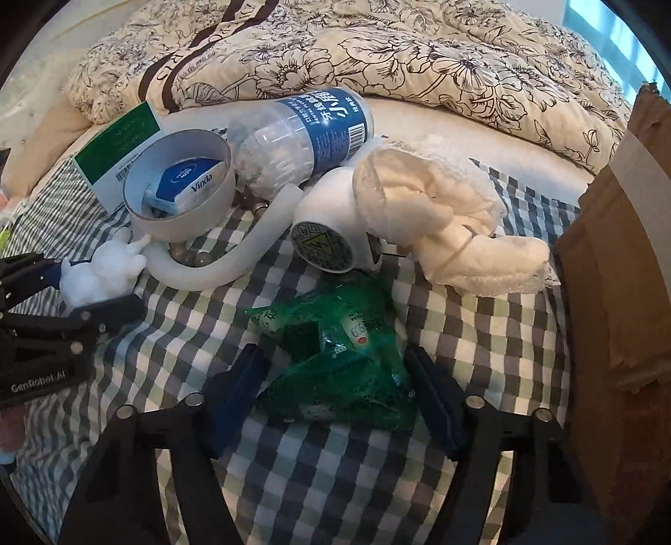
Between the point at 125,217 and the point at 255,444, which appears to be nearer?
the point at 255,444

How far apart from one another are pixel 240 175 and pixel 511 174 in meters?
0.23

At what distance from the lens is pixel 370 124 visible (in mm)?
151

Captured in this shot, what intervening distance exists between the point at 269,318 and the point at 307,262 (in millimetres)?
47

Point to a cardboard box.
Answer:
(621, 273)

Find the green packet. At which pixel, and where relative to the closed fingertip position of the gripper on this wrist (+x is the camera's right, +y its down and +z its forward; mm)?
(344, 356), offset (2, -11, -43)

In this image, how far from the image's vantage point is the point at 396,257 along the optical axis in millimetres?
128

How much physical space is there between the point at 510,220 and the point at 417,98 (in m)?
0.20

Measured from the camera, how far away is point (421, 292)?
4.70 inches

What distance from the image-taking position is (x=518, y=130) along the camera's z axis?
21.0cm

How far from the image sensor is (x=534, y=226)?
145 mm

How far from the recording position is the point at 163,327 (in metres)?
0.12

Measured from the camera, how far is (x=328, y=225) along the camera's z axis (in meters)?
0.10

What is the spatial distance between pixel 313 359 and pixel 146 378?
97mm

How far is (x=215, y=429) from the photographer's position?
0.206 ft

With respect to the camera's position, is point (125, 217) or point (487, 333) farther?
point (125, 217)

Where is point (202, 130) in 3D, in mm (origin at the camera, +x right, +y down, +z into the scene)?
(-93, -106, 141)

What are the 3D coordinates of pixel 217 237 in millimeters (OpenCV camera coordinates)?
(-76, -28, 153)

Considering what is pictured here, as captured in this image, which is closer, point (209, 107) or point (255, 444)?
point (255, 444)
